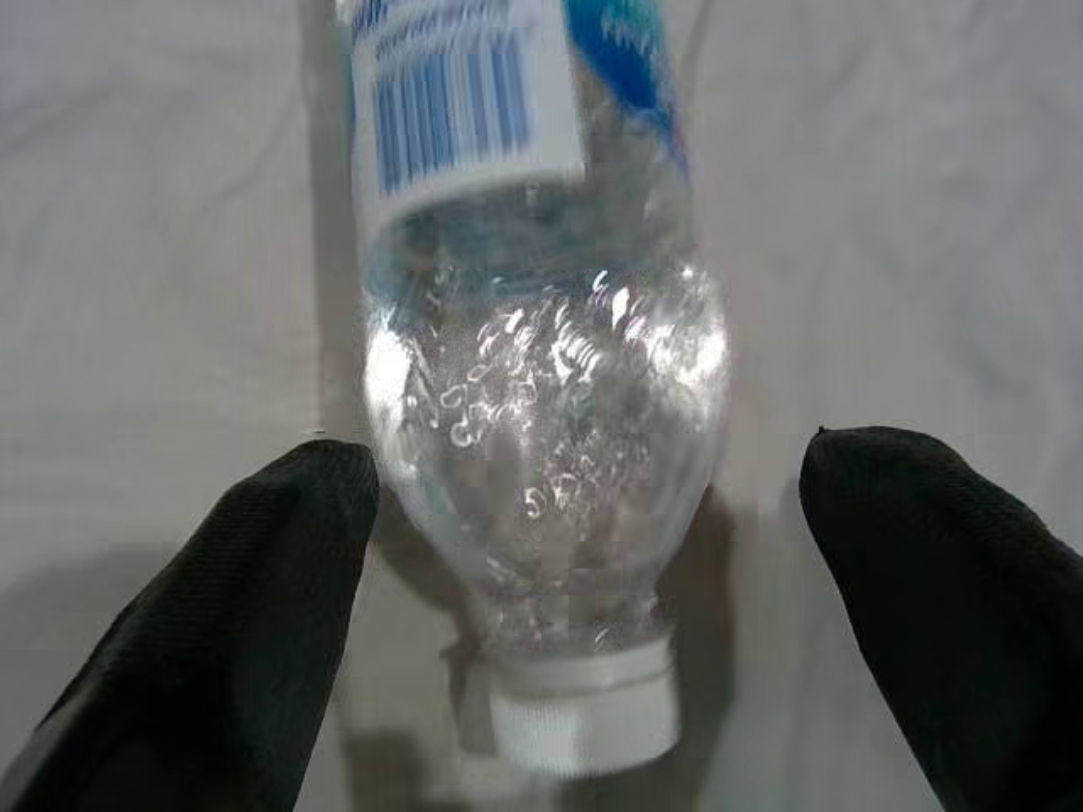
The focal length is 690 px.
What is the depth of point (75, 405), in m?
0.124
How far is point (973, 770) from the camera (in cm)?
6.7
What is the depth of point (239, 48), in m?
0.141
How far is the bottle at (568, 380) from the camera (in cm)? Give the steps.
Physical size ≈ 5.4 cm
Edges: (366, 394), (727, 369)
Size in pixels = √((727 - 366)² + (394 - 369)²) = 362 px
Depth = focal length · physical size / size in pixels = 690 · 5.4 / 362 = 10.3 cm
